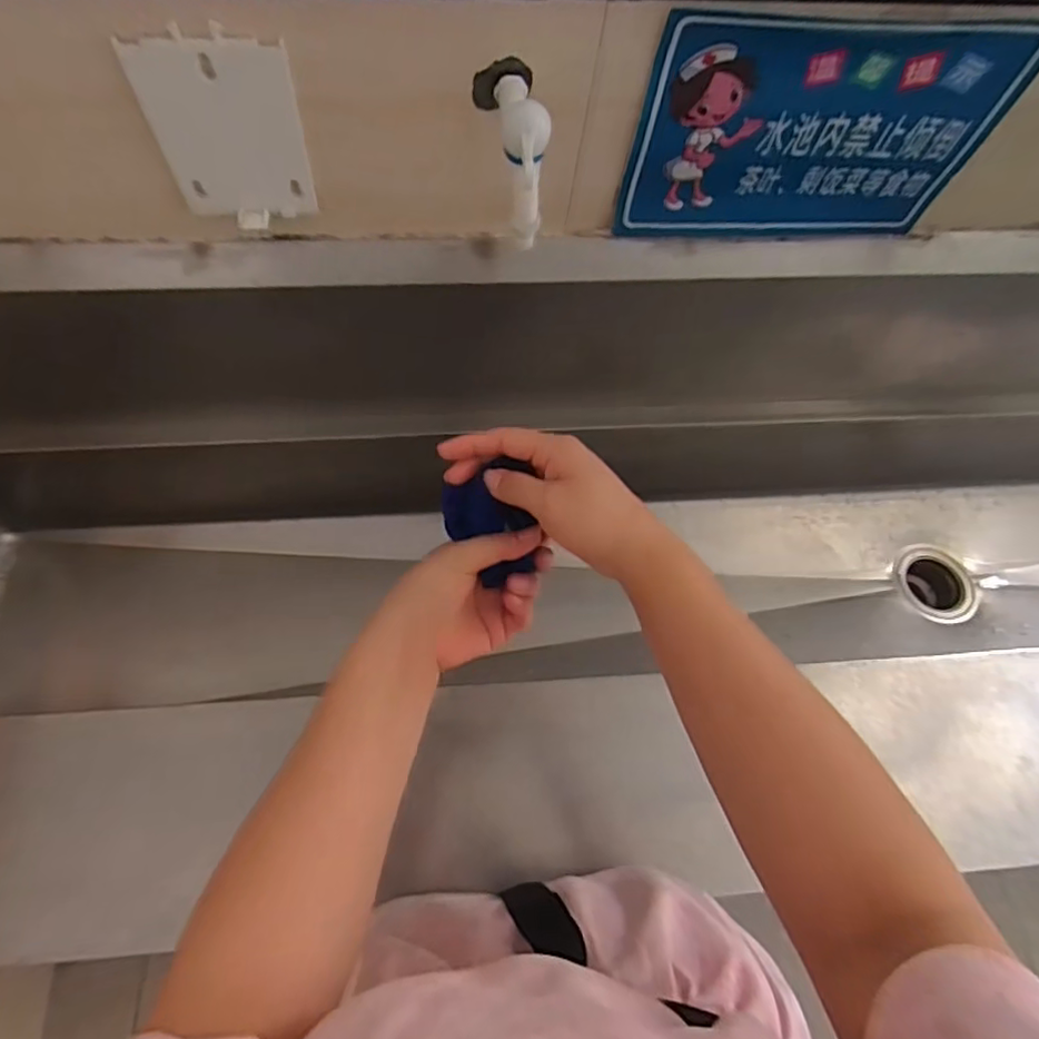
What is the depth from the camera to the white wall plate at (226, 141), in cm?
51.6
